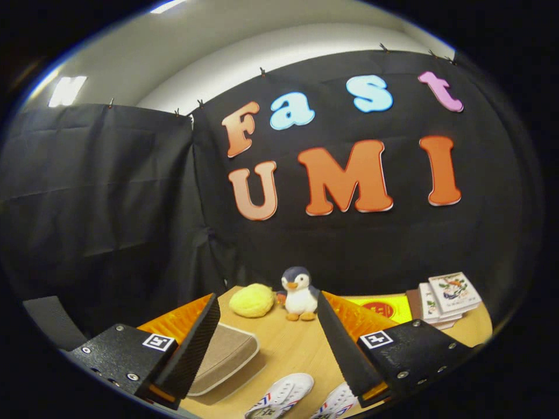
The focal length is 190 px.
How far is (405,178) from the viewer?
601 millimetres

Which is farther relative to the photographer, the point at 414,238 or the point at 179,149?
the point at 179,149

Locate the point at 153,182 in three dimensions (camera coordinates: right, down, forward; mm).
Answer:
(-759, -198, 969)

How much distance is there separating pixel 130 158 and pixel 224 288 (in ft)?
3.670

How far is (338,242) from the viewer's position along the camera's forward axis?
0.772m

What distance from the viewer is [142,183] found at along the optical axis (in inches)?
35.59

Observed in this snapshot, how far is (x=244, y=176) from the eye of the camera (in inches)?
39.77

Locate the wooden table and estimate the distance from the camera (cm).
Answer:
(290, 349), 40.4 cm

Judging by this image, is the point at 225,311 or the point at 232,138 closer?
the point at 225,311

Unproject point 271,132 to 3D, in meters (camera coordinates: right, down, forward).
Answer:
(-0.037, -0.446, 0.890)

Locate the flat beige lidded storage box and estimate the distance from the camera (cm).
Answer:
(226, 355), 26.0 cm

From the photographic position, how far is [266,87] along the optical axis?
34.36 inches

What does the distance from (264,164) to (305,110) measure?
0.373 metres

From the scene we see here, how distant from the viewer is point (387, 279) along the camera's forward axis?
658 mm

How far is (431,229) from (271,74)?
3.962 feet

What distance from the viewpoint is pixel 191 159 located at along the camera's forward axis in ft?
3.953

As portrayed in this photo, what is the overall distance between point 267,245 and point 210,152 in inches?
30.57

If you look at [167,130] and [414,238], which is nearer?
[414,238]

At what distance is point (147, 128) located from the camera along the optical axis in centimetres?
95.1
